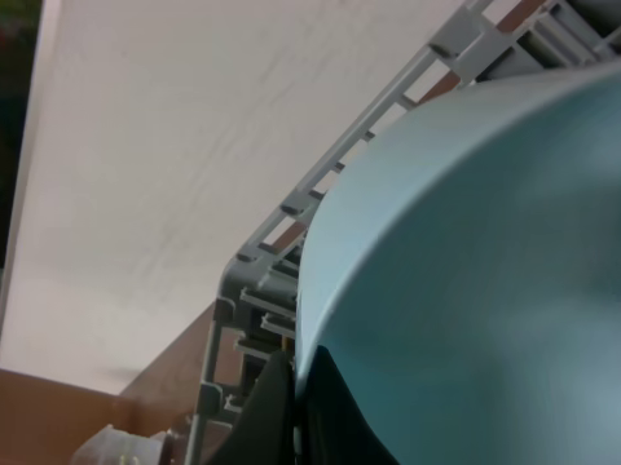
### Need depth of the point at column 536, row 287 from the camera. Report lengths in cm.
about 14.5 centimeters

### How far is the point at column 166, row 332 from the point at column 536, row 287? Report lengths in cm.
about 89.4 centimeters

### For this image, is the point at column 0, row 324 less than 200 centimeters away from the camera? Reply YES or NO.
YES

